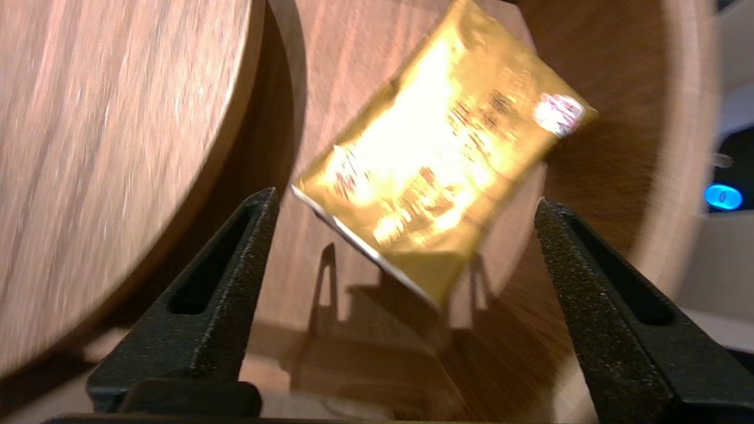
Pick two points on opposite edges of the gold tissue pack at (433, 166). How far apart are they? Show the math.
Physical size ~ 13.1 cm
Edges: (362, 251), (530, 50)
Size in the image = sqrt((530 - 362)**2 + (251 - 50)**2) = 262 px
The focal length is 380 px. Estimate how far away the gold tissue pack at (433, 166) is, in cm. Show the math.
Depth = focal length * physical size / size in the image = 380 * 13.1 / 262 = 19.0 cm
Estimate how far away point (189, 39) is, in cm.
14.8
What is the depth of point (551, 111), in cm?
18.7
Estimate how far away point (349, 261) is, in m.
0.25
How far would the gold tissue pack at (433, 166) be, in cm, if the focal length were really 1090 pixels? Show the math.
Depth = focal length * physical size / size in the image = 1090 * 13.1 / 262 = 54.5 cm
